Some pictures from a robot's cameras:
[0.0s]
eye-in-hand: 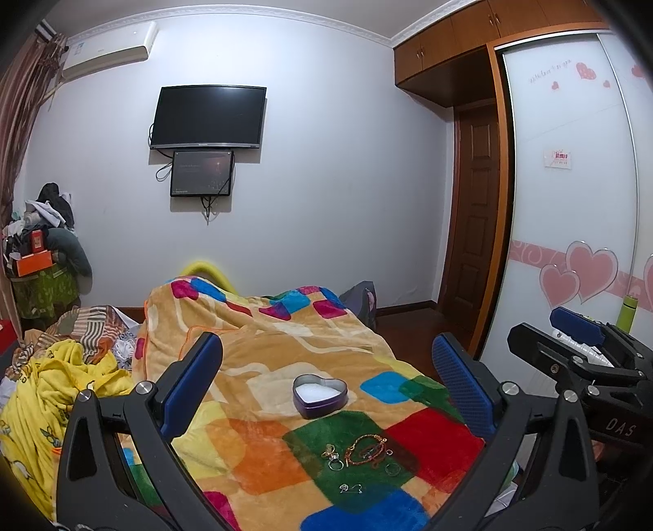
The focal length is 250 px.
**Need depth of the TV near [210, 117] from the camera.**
About 4.0 feet.

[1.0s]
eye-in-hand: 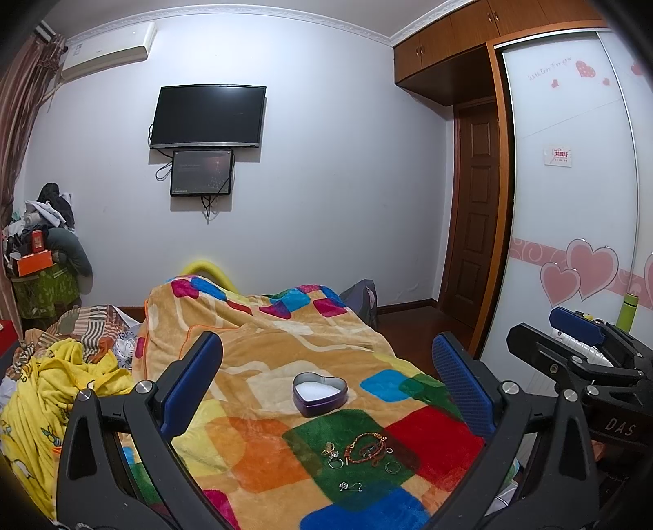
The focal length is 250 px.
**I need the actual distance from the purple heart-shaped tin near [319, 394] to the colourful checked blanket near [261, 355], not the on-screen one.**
Roughly 0.6 feet in a straight line.

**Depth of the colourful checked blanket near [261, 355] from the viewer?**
Looks like 1.7 feet.

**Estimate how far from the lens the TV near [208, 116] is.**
It's about 4.0 feet away.

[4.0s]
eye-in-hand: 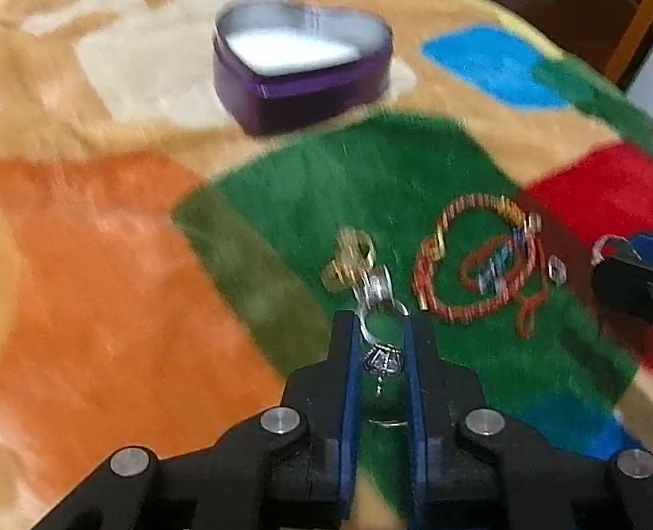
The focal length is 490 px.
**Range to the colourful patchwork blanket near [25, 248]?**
Looks like 0.5 feet.

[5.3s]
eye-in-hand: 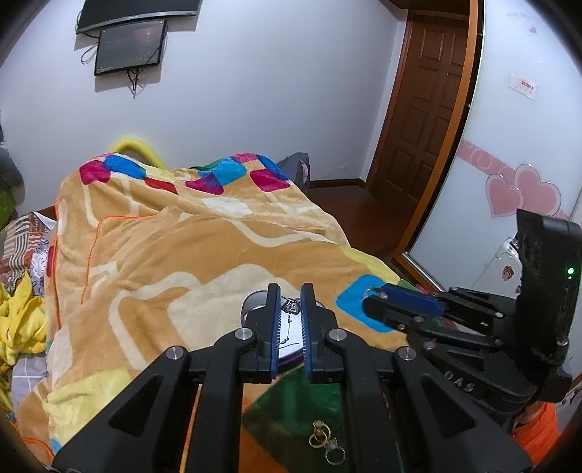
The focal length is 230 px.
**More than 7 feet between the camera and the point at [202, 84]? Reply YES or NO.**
NO.

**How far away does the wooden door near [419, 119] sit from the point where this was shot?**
That's 4.8 feet.

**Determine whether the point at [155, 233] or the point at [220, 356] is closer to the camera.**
The point at [220, 356] sits closer.

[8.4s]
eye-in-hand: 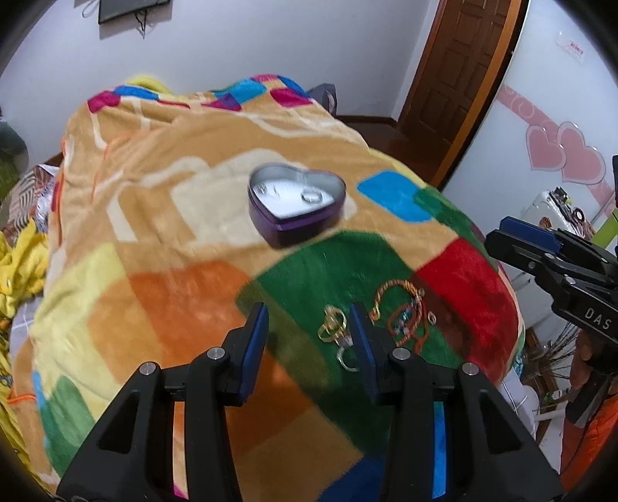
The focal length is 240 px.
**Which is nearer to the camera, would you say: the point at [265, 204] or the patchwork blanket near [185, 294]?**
That would be the patchwork blanket near [185, 294].

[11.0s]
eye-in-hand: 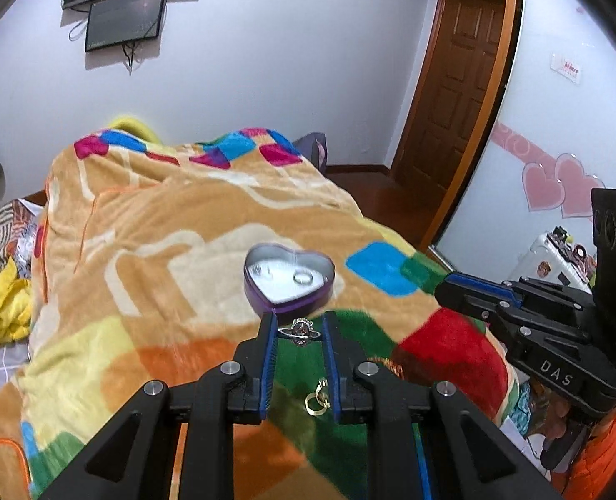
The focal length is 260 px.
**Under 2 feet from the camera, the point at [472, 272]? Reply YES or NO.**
NO.

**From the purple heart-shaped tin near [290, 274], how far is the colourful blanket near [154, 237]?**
~0.6 feet

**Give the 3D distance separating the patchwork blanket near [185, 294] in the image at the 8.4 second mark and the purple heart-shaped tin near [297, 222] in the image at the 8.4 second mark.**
Straight line: 0.4 feet.

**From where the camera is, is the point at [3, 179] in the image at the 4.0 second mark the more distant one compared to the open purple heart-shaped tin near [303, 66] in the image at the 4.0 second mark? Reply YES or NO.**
NO.

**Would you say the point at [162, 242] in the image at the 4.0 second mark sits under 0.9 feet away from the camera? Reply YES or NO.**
YES.

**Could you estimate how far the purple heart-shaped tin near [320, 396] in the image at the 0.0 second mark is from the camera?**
1.3 feet from the camera.

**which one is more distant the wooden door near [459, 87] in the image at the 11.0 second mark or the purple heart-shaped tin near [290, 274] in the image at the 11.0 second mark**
I'd go with the wooden door.

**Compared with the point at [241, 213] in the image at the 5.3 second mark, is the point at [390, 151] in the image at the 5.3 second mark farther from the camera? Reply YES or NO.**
YES.

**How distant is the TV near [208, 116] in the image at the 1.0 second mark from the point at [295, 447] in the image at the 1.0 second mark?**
Roughly 5.4 feet in a straight line.

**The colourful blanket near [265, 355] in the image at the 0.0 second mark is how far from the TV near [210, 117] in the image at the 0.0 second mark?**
Roughly 4.7 feet.

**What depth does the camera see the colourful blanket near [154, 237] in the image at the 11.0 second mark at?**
The camera is 1.0 feet from the colourful blanket near [154, 237] in the image at the 11.0 second mark.

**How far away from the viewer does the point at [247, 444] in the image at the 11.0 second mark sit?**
The point at [247, 444] in the image at the 11.0 second mark sits about 0.4 feet away.

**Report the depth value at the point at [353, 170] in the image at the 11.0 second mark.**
About 6.8 feet from the camera.

